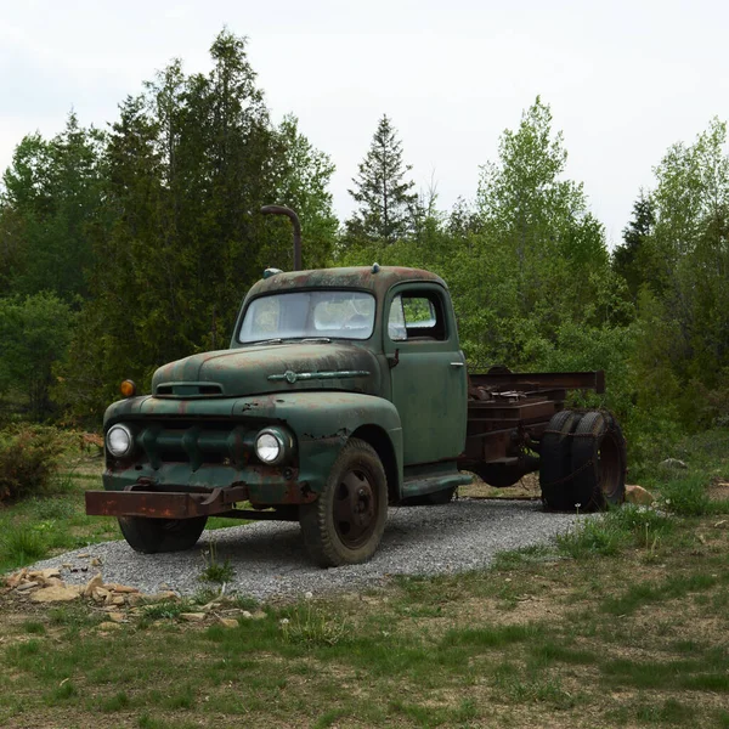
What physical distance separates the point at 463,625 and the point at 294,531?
3774mm

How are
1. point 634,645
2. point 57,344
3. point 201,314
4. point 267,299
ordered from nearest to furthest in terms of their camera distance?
point 634,645 → point 267,299 → point 201,314 → point 57,344

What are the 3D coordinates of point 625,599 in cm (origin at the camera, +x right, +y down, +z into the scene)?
(168, 151, 705)

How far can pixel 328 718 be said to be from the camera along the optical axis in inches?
187

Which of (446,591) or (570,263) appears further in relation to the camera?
(570,263)

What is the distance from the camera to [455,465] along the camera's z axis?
9.83 m

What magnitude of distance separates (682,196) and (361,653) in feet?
116

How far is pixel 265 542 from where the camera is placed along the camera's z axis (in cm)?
934

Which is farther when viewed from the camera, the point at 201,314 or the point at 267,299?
the point at 201,314

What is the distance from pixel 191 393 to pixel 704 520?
511cm

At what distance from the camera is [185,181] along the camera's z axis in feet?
62.8

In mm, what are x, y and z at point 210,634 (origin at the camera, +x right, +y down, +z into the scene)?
(-866, 1523, 6180)

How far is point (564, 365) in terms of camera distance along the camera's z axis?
1585 centimetres

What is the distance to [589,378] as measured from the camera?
11.7 m

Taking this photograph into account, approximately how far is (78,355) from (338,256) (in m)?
26.9

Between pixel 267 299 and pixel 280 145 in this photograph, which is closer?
pixel 267 299

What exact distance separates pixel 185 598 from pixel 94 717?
2.20 meters

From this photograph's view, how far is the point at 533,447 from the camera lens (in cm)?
1142

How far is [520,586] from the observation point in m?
7.42

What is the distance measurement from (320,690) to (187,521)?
4.04 metres

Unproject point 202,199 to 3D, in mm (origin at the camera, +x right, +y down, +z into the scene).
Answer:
(-2815, -2857, 19031)

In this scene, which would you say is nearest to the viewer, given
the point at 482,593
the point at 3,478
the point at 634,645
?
the point at 634,645

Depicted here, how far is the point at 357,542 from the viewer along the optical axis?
8156mm
